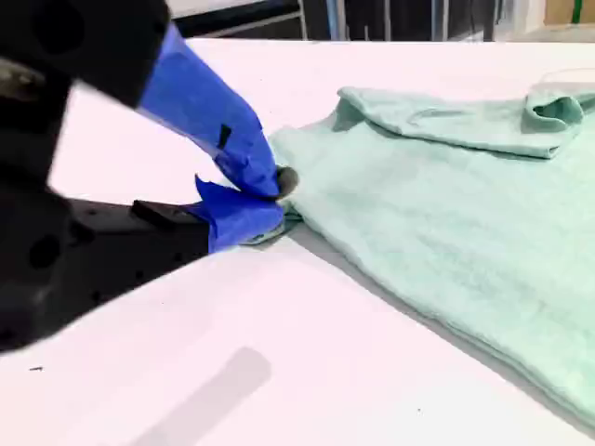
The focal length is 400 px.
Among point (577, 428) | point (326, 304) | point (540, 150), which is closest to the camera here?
point (577, 428)

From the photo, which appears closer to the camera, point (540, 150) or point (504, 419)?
point (504, 419)

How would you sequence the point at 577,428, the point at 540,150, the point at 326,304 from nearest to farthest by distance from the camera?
the point at 577,428
the point at 326,304
the point at 540,150

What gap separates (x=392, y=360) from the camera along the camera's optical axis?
0.129 meters

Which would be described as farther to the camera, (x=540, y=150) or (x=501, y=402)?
(x=540, y=150)

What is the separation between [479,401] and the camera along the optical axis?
11.4cm

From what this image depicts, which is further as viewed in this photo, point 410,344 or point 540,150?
point 540,150

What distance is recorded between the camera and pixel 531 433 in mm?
104

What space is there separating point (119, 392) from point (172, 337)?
0.024 meters

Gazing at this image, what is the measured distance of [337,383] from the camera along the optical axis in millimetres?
125

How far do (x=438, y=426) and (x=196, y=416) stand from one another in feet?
0.228

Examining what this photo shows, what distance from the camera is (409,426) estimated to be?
110mm

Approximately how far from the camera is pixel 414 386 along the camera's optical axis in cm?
12.0

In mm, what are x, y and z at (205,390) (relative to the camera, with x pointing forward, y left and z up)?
(129, 36, -62)

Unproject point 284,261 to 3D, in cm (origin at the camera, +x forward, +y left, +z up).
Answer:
(18.3, 1.5, -2.4)

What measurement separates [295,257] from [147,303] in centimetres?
6.6

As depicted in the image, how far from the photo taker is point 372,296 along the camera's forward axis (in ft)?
0.509

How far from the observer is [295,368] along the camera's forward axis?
0.131 meters

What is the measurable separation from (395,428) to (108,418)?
87 millimetres

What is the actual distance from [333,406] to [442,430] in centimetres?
3.0

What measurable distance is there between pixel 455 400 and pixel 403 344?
0.024 metres

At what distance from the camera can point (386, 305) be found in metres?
0.150

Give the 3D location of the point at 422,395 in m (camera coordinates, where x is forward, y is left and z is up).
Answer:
(0.117, -0.030, -0.057)
